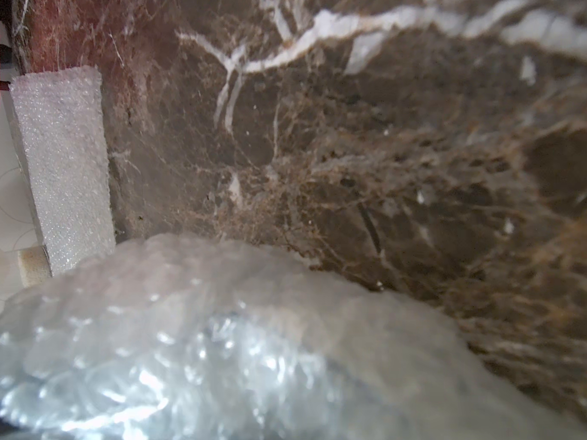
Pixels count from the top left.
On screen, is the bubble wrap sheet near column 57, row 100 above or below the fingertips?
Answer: above
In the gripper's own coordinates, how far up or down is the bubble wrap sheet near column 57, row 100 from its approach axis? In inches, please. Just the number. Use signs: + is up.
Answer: 3.2
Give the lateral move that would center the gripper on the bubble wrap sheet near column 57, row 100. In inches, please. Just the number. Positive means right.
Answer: -8.3
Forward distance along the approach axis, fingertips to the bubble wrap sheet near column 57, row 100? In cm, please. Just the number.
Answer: 21.7
